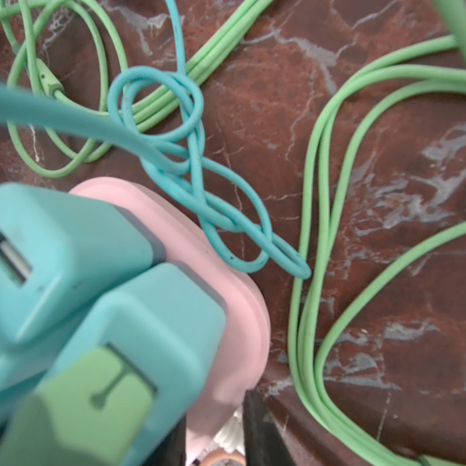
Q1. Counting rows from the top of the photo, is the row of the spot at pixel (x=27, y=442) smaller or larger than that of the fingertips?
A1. larger

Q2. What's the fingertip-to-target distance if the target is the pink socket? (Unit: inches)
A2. 0.8 in

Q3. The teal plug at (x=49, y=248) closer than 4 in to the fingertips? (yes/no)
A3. yes

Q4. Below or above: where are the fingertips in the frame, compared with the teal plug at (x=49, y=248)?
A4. below

